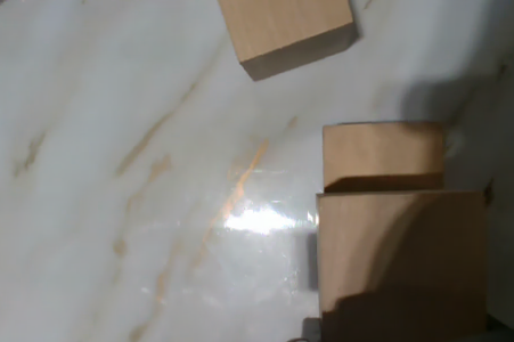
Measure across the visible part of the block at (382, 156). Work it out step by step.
Actual size: about 5.5 cm
Opposite edges: (324, 158), (442, 155)
Apparent size = sqrt((442 - 324)^2 + (158 - 155)^2) = 118 px
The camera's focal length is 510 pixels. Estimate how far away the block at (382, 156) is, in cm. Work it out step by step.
Depth = focal length * actual size / apparent size = 510 * 5.5 / 118 = 23.8 cm
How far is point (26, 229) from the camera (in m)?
0.312
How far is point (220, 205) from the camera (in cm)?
30.8
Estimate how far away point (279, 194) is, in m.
0.306
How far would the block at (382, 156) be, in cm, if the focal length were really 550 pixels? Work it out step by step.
Depth = focal length * actual size / apparent size = 550 * 5.5 / 118 = 25.6 cm
